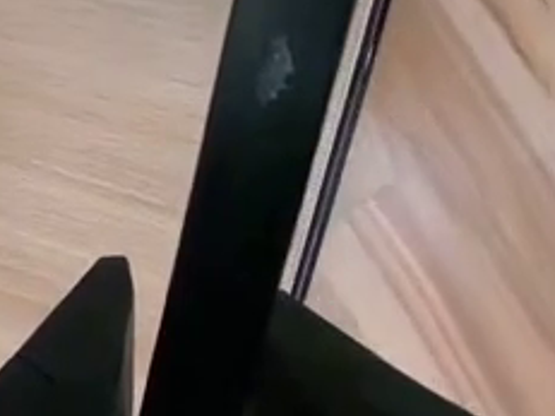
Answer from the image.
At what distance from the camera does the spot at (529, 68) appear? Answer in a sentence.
The distance from the camera to the spot at (529, 68) is 25.5 cm.
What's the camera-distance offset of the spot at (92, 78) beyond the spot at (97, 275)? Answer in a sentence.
In this image, the spot at (92, 78) is behind the spot at (97, 275) by roughly 13.1 cm.
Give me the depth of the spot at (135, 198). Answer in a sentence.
The z-distance from the camera to the spot at (135, 198) is 23.6 cm.
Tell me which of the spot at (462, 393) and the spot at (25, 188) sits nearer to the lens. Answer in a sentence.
Between the spot at (462, 393) and the spot at (25, 188), the one closer to the camera is the spot at (25, 188).
